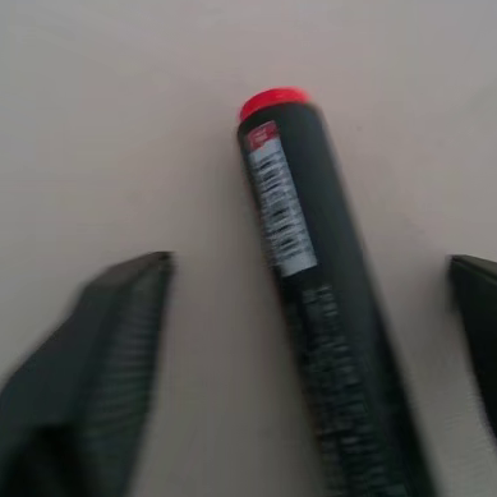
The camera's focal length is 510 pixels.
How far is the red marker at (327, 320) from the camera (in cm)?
8.7
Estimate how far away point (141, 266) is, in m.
0.09
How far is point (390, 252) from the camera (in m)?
0.10
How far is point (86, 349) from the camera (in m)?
0.07
